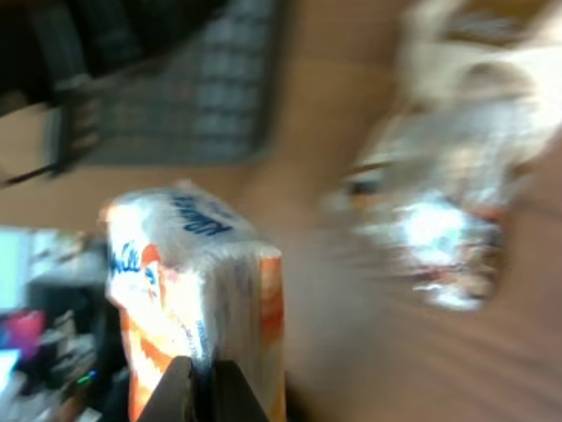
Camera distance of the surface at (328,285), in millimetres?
517 mm.
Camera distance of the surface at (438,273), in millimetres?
368 mm.
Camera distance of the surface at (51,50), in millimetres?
222 mm.
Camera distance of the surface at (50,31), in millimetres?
219 mm.
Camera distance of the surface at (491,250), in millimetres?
353 mm.
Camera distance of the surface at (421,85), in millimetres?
420 mm.
